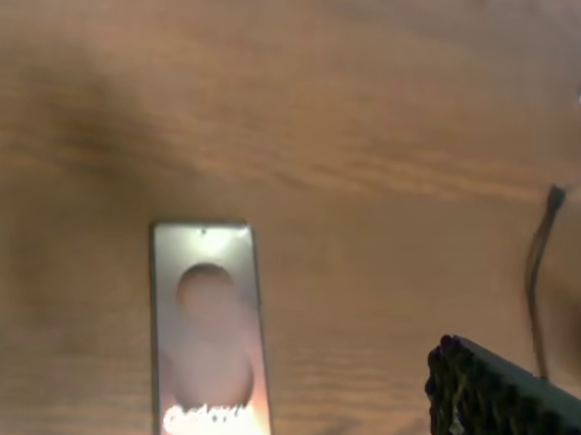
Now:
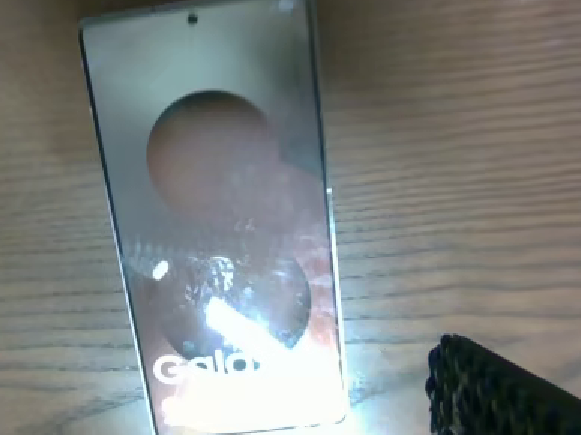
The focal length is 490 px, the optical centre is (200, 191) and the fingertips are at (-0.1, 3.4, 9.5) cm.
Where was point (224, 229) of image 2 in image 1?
[210, 335]
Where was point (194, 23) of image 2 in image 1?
[204, 233]
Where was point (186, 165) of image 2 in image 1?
[194, 297]
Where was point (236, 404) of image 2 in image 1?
out of view
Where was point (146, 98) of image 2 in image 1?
[179, 260]
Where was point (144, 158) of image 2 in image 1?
[175, 289]
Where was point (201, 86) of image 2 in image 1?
[205, 260]
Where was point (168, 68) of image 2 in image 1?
[191, 250]
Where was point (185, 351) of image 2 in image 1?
[184, 404]
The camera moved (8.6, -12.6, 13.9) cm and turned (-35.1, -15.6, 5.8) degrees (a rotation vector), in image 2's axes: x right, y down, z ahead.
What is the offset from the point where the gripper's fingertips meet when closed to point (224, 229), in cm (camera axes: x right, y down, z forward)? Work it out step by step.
Match in image 1: (210, 335)
Lens distortion: small
With the camera's turn undone = (210, 335) rotated by (35.1, 15.6, -5.8) degrees = (352, 13)
Shift in y = 13 - 229 = -216 px
Pixels from centre = 13 - 191 = -178 px
Depth = (focal length · move down - pixels from centre · move ahead) / shift = (490 · (-12.6) - (-178) · 13.9) / (-216) = (-6174 - (-2474.2)) / (-216) = -3699.8 / (-216) = 17.1 cm
Right of the camera = (x - centre x) · depth / focal length = (224 - 200) · 17.1 / 490 = 0.8 cm
Down from the camera = (y - centre y) · depth / focal length = (229 - 191) · 17.1 / 490 = 1.3 cm
From the fingertips = (right, down, depth) - fingertips = (0.8, 1.3, 17.1) - (-0.1, 3.4, 9.5) = (0.9, -2.1, 7.6) cm
Would the fingertips close on that exact spot? no
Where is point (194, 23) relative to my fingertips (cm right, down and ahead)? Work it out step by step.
Match in image 1: (204, 233)
Lens distortion: small
With the camera's turn undone = (204, 233) rotated by (35.1, 15.6, -5.8) degrees = (345, -111)
Shift in x = 345 - 194 = 151 px
Pixels from centre = 345 - 200 = 145 px
Depth = (focal length · move right - pixels from centre · move ahead) / shift = (490 · 8.6 - 145 · 13.9) / 151 = (4214 - 2015.5) / 151 = 2198.5 / 151 = 14.6 cm
Right of the camera = (x - centre x) · depth / focal length = (194 - 200) · 14.6 / 490 = -0.2 cm
Down from the camera = (y - centre y) · depth / focal length = (23 - 191) · 14.6 / 490 = -5.0 cm
From the fingertips = (right, down, depth) - fingertips = (-0.2, -5.0, 14.6) - (-0.1, 3.4, 9.5) = (-0.1, -8.4, 5.1) cm
Would the fingertips close on that exact spot? no
